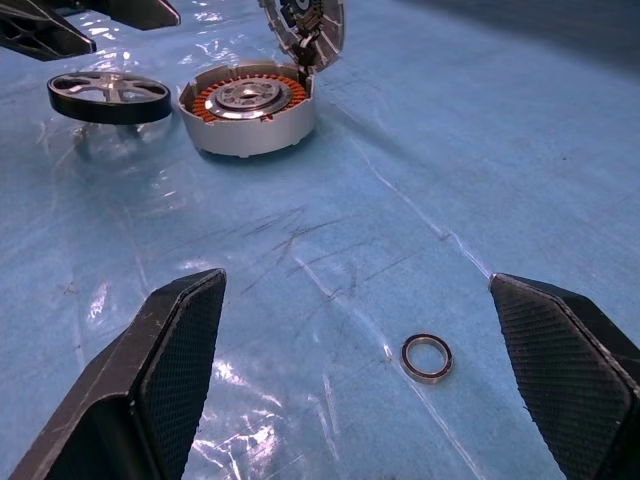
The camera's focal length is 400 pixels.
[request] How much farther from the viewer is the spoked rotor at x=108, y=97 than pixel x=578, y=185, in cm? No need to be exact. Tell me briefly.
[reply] Measured from the camera, the spoked rotor at x=108, y=97 sits behind pixel x=578, y=185 by 7 centimeters.
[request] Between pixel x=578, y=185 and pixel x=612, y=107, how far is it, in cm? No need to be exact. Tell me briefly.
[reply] The straight-line distance between pixel x=612, y=107 and pixel x=578, y=185 is 11 centimeters.
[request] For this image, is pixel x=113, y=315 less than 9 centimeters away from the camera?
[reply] No
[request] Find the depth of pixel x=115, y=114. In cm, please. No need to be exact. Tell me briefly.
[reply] Pixel x=115, y=114 lies at roughly 28 centimeters from the camera.
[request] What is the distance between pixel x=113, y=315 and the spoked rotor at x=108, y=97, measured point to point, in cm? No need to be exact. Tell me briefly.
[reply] distance from pixel x=113, y=315 to the spoked rotor at x=108, y=97 is roughly 19 centimeters
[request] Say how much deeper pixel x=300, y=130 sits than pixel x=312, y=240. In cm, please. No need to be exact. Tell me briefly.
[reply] The extra depth of pixel x=300, y=130 over pixel x=312, y=240 is 5 centimeters.
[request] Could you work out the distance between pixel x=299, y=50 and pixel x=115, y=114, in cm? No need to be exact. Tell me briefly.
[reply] A straight line from pixel x=299, y=50 to pixel x=115, y=114 would be 14 centimeters long.
